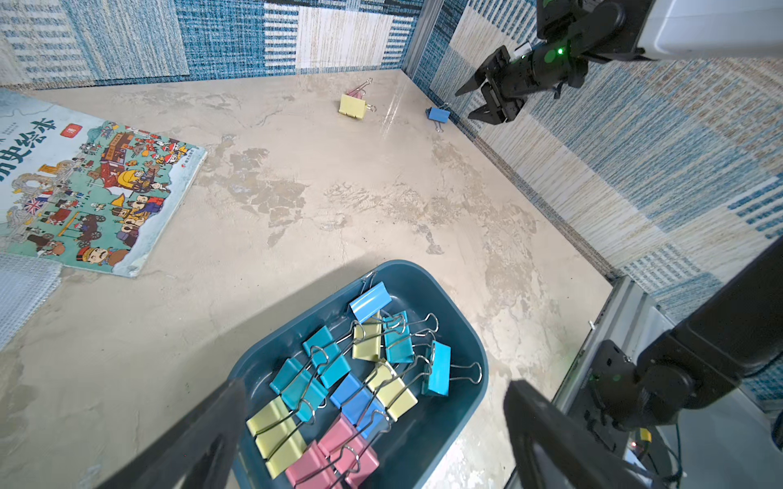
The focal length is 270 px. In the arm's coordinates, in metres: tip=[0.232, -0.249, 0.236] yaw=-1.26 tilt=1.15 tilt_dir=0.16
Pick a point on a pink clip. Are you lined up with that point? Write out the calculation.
Pink clip: pixel (341, 433)
Going straight down, the gripper lands at: (307, 437)
Error right in the image ≈ 0.028 m
Error up in the image ≈ 0.003 m
Image right, in the arm's axes = (cos(yaw), sin(yaw)) = (cos(-1.26), sin(-1.26)) = (0.306, -0.952)
Image up, in the arm's axes = (-sin(yaw), cos(yaw)) = (0.952, 0.306)
Move = error right × image right + error up × image up = 0.028 × (0.306, -0.952) + 0.003 × (0.952, 0.306) = (0.011, -0.026) m
Target = tip + move = (0.232, -0.249) + (0.011, -0.026) = (0.243, -0.275) m
Distance to move = √(0.011² + (-0.026)²) = 0.028 m
Lined up (within 0.02 m)? 0.028 ≥ 0.02, so no
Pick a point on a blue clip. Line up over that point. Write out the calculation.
Blue clip: pixel (365, 306)
Going straight down, the gripper lands at: (307, 437)
Error right in the image ≈ 0.044 m
Error up in the image ≈ 0.115 m
Image right, in the arm's axes = (cos(yaw), sin(yaw)) = (cos(-1.26), sin(-1.26)) = (0.306, -0.952)
Image up, in the arm's axes = (-sin(yaw), cos(yaw)) = (0.952, 0.306)
Move = error right × image right + error up × image up = 0.044 × (0.306, -0.952) + 0.115 × (0.952, 0.306) = (0.123, -0.007) m
Target = tip + move = (0.232, -0.249) + (0.123, -0.007) = (0.355, -0.256) m
Distance to move = √(0.123² + (-0.007)²) = 0.123 m
Lined up before moving (within 0.02 m)? 0.123 ≥ 0.02, so no
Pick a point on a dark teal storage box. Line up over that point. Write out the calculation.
Dark teal storage box: pixel (411, 449)
Going straight down, the gripper lands at: (307, 437)
Error right in the image ≈ 0.100 m
Error up in the image ≈ -0.008 m
Image right, in the arm's axes = (cos(yaw), sin(yaw)) = (cos(-1.26), sin(-1.26)) = (0.306, -0.952)
Image up, in the arm's axes = (-sin(yaw), cos(yaw)) = (0.952, 0.306)
Move = error right × image right + error up × image up = 0.100 × (0.306, -0.952) + (-0.008) × (0.952, 0.306) = (0.023, -0.098) m
Target = tip + move = (0.232, -0.249) + (0.023, -0.098) = (0.255, -0.347) m
Distance to move = √(0.023² + (-0.098)²) = 0.101 m
Lined up before moving (within 0.02 m)? 0.101 ≥ 0.02, so no
